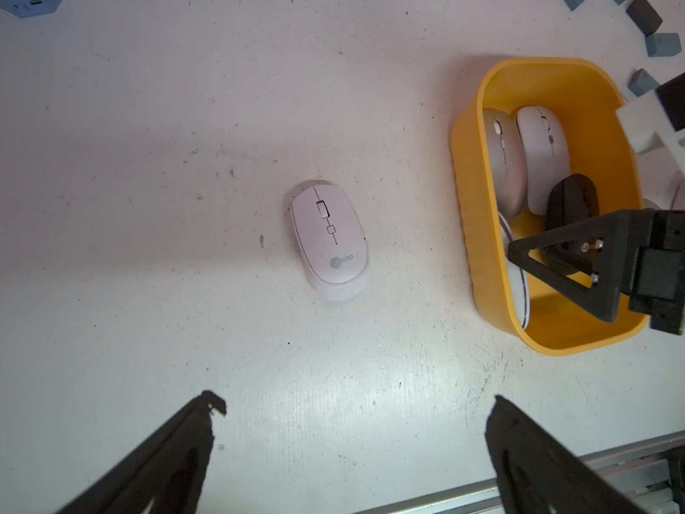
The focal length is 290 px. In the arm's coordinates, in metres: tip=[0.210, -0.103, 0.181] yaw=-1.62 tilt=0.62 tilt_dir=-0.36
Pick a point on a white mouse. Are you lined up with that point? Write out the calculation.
White mouse: at (332, 241)
Spot straight below the gripper: (308, 335)
Gap right in the image ≈ 0.017 m
Gap up in the image ≈ 0.077 m
Image right, in the arm's axes = (cos(yaw), sin(yaw)) = (cos(-1.62), sin(-1.62)) = (-0.049, -0.999)
Image up, in the arm's axes = (-sin(yaw), cos(yaw)) = (0.999, -0.049)
Move = gap right · image right + gap up · image up = 0.017 · (-0.049, -0.999) + 0.077 · (0.999, -0.049) = (0.076, -0.021) m
New position = tip + move = (0.210, -0.103) + (0.076, -0.021) = (0.286, -0.124) m
Length of the move = √(0.076² + (-0.021)²) = 0.079 m
Lined up (within 0.02 m)? 0.079 ≥ 0.02, so no
